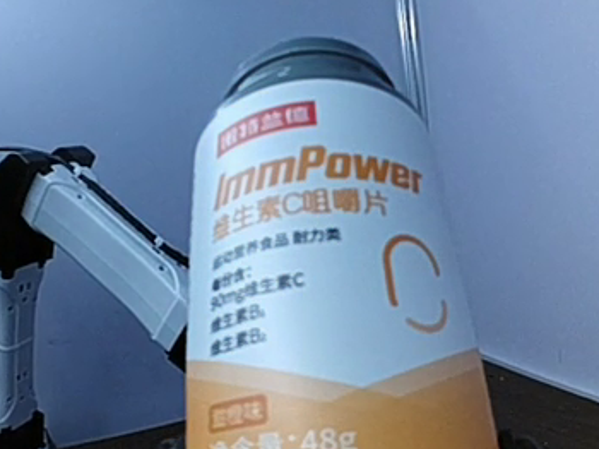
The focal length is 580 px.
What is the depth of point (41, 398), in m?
0.75
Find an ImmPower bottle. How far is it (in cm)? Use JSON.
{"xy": [343, 446], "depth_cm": 6.9}
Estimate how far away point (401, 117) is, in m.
0.11
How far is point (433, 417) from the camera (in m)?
0.07
